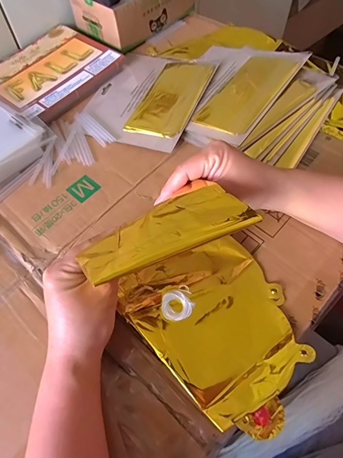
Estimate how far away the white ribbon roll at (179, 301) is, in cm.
33.1
